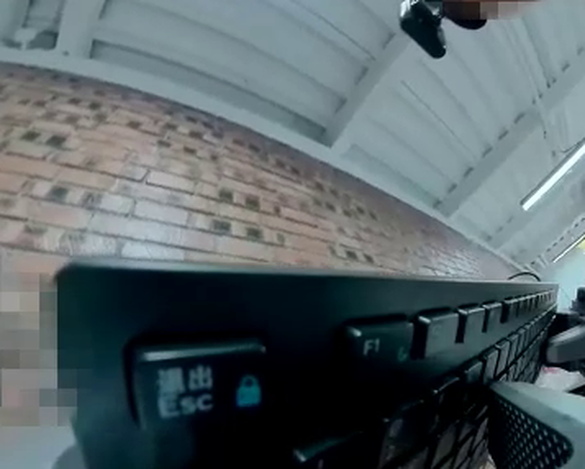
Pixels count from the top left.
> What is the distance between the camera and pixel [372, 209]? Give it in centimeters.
116 cm
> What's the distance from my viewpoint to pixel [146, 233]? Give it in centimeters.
47 cm
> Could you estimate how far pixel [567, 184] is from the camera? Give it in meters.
2.39 m
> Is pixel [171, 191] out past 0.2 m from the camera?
Yes
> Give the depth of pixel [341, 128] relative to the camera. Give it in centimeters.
156 cm
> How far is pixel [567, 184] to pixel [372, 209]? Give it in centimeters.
405 cm
